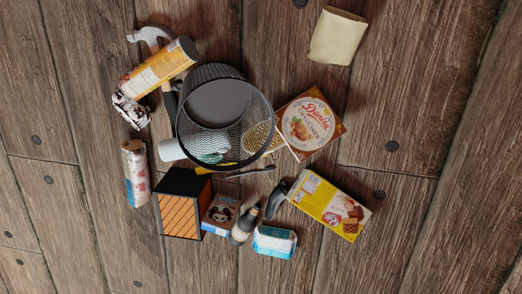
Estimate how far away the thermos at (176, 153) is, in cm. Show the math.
Opposite edges: (161, 160), (227, 149)
Actual size parallel to the image plane ≈ 19.3 cm
Size in pixels = sqrt((227 - 161)^2 + (160 - 149)^2) = 67 px
Focal length ≈ 370 px
Distance = focal length * actual size / size in pixels = 370 * 19.3 / 67 = 106.6 cm
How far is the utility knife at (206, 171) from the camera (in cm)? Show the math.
Opposite edges: (194, 170), (236, 163)
Actual size parallel to the image plane ≈ 13.2 cm
Size in pixels = sqrt((236 - 194)^2 + (170 - 163)^2) = 43 px
Distance = focal length * actual size / size in pixels = 370 * 13.2 / 43 = 113.6 cm
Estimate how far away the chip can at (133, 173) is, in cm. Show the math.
Opposite edges: (131, 138), (140, 206)
Actual size parallel to the image plane ≈ 22.2 cm
Size in pixels = sqrt((140 - 131)^2 + (206 - 138)^2) = 69 px
Distance = focal length * actual size / size in pixels = 370 * 22.2 / 69 = 119.0 cm
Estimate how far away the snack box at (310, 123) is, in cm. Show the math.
Opposite edges: (282, 140), (331, 108)
Actual size parallel to the image plane ≈ 15.0 cm
Size in pixels = sqrt((331 - 282)^2 + (140 - 108)^2) = 59 px
Distance = focal length * actual size / size in pixels = 370 * 15.0 / 59 = 94.1 cm
